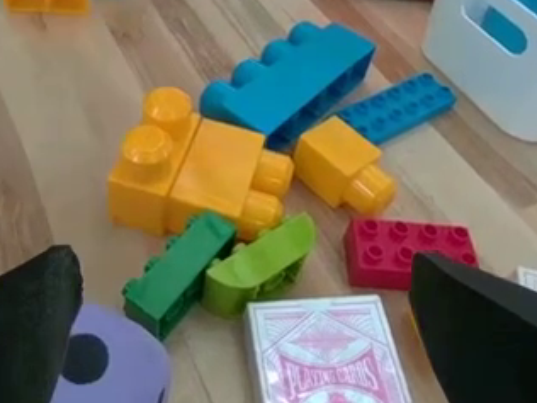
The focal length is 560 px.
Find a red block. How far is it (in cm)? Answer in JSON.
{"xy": [384, 242], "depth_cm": 29.0}
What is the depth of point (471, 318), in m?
0.086
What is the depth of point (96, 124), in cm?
35.9
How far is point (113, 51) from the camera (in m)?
0.409
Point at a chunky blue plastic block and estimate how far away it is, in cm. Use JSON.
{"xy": [286, 89], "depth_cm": 34.6}
